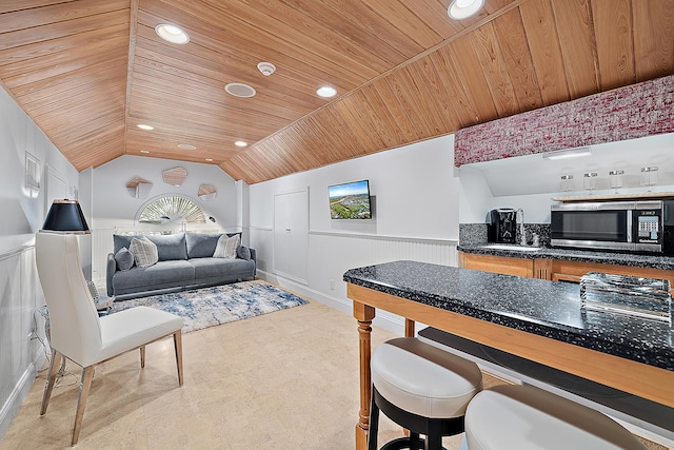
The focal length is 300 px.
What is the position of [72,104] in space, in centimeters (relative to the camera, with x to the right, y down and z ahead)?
(-223, -101, 252)

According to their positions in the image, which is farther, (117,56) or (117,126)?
(117,126)

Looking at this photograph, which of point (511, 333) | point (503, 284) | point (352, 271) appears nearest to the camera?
point (511, 333)

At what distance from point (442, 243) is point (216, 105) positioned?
2728 millimetres

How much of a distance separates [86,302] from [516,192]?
139 inches

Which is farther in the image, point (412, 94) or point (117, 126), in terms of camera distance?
point (117, 126)

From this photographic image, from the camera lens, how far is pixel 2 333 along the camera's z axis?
180cm

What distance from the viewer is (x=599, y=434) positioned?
0.76 metres

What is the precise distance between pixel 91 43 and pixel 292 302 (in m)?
3.46

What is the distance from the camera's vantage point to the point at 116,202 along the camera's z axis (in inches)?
219

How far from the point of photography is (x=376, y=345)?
2.93 m

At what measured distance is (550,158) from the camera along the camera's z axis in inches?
94.6

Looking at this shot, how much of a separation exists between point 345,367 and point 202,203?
5.12 meters

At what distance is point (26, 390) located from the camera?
2.14 m

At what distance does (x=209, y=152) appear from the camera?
5.30m

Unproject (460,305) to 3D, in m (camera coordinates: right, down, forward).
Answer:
(0.40, 0.26, 0.97)

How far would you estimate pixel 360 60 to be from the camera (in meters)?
2.21

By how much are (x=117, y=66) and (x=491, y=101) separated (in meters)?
2.90

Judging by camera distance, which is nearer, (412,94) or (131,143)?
(412,94)

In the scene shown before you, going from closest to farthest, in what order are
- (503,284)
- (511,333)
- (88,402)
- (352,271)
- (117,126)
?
1. (511,333)
2. (503,284)
3. (352,271)
4. (88,402)
5. (117,126)

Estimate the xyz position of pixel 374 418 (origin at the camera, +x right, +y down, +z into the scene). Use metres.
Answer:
(0.16, 0.81, 1.25)

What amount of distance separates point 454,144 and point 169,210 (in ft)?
18.2

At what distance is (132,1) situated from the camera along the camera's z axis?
1.61 meters
